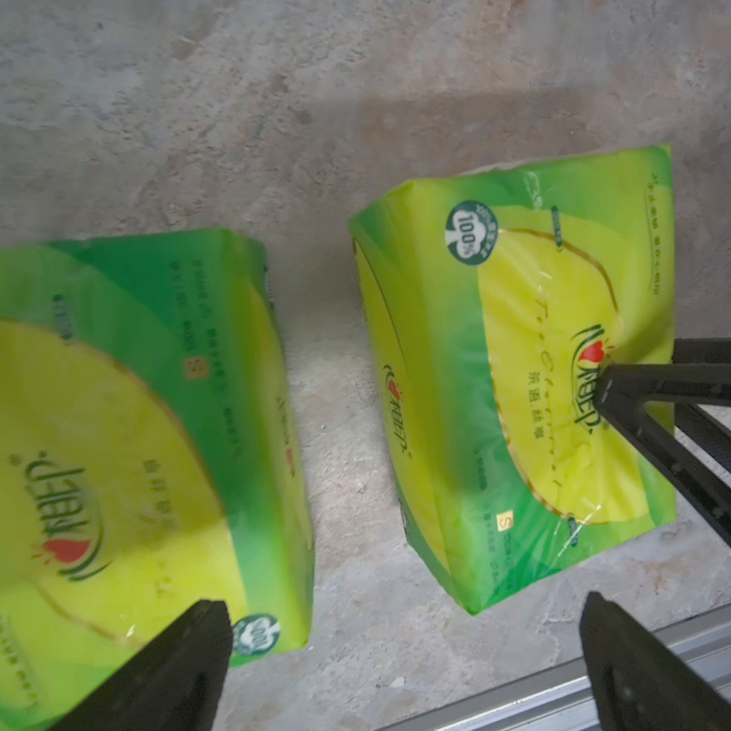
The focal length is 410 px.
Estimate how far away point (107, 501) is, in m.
0.11
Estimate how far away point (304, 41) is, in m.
0.15
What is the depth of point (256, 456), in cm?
12.0
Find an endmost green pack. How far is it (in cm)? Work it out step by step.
Position in the image: (516, 267)
Edges: (507, 169), (565, 567)
Apparent size = √((565 - 507)² + (567 - 169)²) = 402 px
Physical size ≈ 12.6 cm
Depth = focal length · physical size / apparent size = 410 · 12.6 / 402 = 12.9 cm
